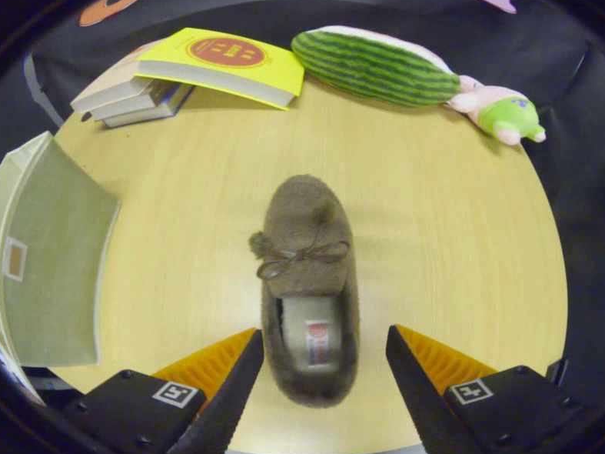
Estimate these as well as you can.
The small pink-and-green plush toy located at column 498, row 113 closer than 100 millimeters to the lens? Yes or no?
no
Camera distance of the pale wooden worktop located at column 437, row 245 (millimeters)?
Around 289 millimeters.
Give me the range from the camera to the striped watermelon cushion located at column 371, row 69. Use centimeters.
I'd estimate 30.6 centimeters.
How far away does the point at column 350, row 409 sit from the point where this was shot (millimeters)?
Around 213 millimeters.
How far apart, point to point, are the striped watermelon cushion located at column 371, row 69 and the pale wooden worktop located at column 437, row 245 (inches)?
I'd say 12.4 inches.
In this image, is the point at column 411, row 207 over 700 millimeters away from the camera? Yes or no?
no
